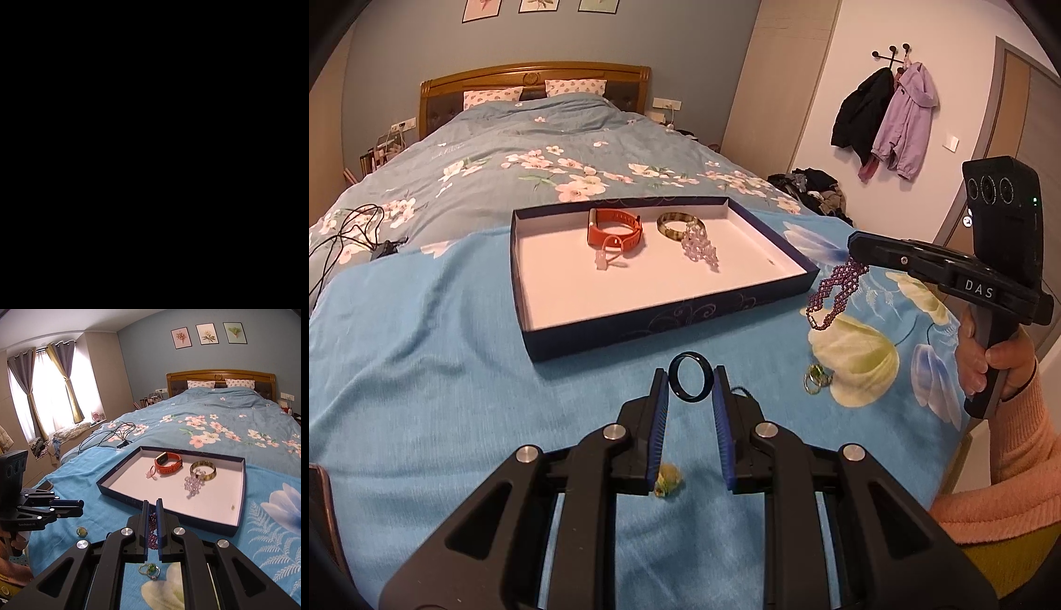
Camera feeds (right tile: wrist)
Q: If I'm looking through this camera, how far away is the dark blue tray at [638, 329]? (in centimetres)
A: 20.9 centimetres, roughly.
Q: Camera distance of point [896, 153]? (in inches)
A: It's about 42.7 inches away.
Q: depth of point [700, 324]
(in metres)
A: Close to 0.242 metres.
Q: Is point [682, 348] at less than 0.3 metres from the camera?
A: Yes
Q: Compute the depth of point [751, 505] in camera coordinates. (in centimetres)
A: About 13.6 centimetres from the camera.
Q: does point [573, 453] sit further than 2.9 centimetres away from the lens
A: Yes
